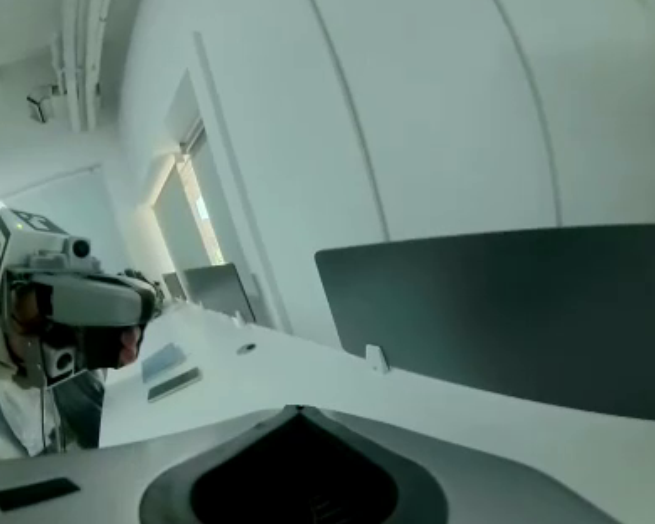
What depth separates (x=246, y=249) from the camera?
34.72 inches

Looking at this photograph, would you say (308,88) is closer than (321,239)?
Yes

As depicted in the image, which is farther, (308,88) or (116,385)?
(116,385)

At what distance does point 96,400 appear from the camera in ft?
1.910

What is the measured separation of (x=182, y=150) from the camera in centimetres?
137.4

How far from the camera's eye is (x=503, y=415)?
0.292 metres

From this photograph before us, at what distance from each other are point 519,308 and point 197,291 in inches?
55.13

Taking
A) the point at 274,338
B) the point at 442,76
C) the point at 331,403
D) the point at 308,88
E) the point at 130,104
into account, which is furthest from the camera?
the point at 130,104

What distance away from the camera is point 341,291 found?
485mm

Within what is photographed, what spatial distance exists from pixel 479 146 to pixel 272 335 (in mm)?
721

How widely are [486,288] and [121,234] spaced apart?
10.117ft

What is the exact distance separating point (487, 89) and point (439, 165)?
0.461 ft

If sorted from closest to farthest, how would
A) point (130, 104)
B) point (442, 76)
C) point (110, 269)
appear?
1. point (442, 76)
2. point (130, 104)
3. point (110, 269)

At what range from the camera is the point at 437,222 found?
17.38 inches

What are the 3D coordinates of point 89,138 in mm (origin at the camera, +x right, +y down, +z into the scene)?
(-2489, -1398, 1927)

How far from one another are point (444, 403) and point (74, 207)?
330.0 cm

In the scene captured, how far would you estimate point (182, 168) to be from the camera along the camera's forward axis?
1.470 m

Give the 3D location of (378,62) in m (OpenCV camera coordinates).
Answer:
(0.098, -0.358, 0.399)

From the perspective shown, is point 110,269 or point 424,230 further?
point 110,269

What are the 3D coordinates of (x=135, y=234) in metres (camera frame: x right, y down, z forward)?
(-2.068, -0.337, 2.310)

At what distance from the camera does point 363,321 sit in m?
0.475

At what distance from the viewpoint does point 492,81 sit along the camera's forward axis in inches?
11.88

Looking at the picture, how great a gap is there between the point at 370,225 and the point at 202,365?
0.639 meters
